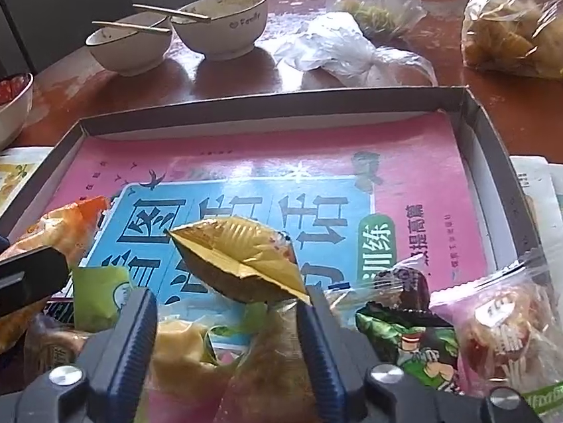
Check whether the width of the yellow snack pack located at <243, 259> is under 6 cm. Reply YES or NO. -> YES
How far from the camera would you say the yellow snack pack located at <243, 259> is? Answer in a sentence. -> From the viewpoint of this photo, the yellow snack pack located at <243, 259> is 10.7 cm away.
